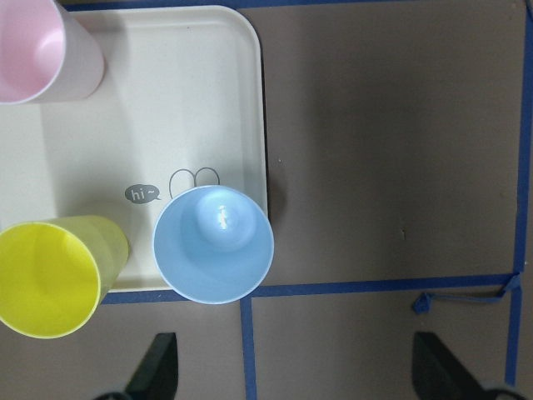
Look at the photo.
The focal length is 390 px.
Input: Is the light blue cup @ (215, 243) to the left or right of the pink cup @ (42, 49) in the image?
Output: Right
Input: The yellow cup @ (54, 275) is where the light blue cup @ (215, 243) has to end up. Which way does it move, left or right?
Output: Left
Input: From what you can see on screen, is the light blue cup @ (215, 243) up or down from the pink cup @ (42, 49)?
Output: Down
